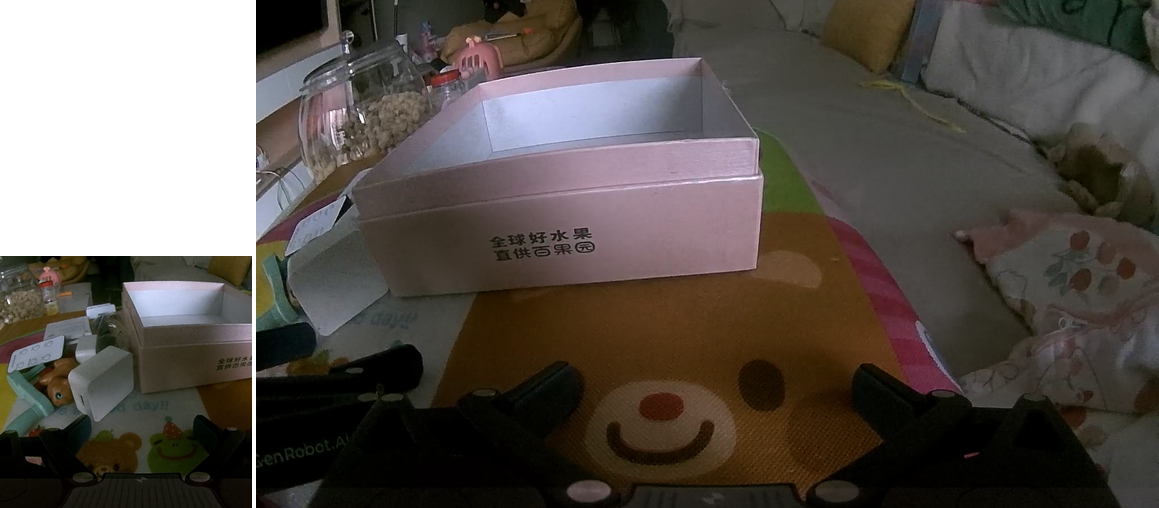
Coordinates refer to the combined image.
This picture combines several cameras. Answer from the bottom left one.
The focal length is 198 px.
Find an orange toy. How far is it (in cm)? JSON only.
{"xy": [58, 382], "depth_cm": 16.5}
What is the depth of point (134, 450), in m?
0.14
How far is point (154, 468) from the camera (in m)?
0.13
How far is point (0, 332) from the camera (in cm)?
35.4
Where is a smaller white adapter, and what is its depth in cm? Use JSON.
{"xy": [86, 349], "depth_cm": 19.6}
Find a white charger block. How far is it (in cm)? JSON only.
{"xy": [103, 385], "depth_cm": 15.1}
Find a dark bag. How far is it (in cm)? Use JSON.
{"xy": [111, 332], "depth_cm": 25.6}
